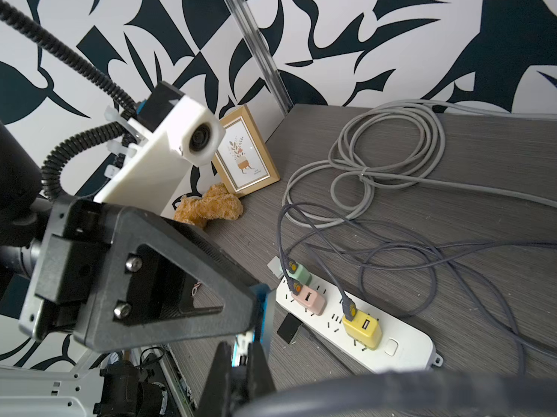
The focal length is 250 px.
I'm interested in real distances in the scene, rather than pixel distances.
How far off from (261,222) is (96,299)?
0.502 m

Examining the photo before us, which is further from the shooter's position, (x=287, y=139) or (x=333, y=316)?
(x=287, y=139)

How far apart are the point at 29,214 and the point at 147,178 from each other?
7.6cm

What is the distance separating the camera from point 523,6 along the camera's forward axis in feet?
1.300

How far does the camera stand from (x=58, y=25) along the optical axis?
417 millimetres

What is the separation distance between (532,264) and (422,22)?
384mm

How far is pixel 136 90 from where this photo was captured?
1.775 ft

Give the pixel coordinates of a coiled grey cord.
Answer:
(381, 158)

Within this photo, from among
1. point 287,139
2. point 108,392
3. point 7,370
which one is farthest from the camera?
point 287,139

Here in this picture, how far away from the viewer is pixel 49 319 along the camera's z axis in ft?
0.337

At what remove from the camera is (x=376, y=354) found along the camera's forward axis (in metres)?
0.353

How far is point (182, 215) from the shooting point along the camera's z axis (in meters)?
0.614

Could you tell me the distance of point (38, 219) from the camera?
138 millimetres

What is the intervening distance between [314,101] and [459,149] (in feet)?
1.335

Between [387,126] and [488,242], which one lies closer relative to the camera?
[488,242]

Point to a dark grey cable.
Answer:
[401, 387]

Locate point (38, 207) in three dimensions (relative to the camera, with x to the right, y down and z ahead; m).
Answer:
(-0.154, -0.001, 0.140)

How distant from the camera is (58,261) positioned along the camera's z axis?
0.333ft

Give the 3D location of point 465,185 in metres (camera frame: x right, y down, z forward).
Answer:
(0.290, -0.034, 0.448)
